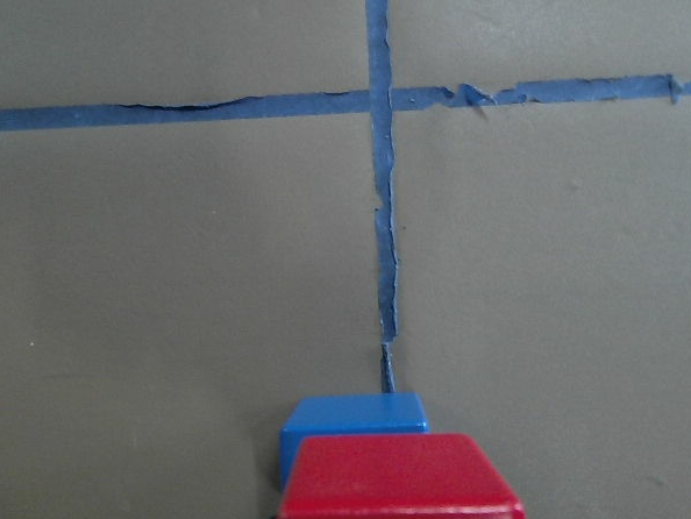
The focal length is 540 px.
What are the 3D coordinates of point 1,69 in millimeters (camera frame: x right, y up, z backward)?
(-155, 86, -244)

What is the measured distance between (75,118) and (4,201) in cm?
4.9

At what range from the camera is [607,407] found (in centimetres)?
22.3

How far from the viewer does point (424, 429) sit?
6.98 inches

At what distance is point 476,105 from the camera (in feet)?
0.761

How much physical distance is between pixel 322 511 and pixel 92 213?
18.1cm

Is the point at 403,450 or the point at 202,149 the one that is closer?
the point at 403,450

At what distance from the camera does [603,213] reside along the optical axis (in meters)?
0.227

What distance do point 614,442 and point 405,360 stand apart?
0.092 meters

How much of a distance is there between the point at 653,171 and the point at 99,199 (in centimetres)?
23.9

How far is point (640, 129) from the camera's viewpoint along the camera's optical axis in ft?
0.747

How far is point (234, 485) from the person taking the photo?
0.751 ft

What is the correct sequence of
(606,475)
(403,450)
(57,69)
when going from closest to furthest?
(403,450) < (606,475) < (57,69)

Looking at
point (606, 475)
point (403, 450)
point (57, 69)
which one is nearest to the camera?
point (403, 450)

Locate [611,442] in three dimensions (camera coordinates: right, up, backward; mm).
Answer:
(110, -76, -222)

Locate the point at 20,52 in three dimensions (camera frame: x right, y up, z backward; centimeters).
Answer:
(-14.7, 9.3, -24.4)

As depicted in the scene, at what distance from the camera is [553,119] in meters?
0.230

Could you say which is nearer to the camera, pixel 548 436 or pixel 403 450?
pixel 403 450

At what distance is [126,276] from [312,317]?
83 millimetres

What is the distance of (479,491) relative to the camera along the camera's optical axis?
117 millimetres

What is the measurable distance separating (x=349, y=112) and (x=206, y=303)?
10.3 cm

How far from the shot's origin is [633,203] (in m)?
0.226

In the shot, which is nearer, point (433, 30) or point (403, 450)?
point (403, 450)
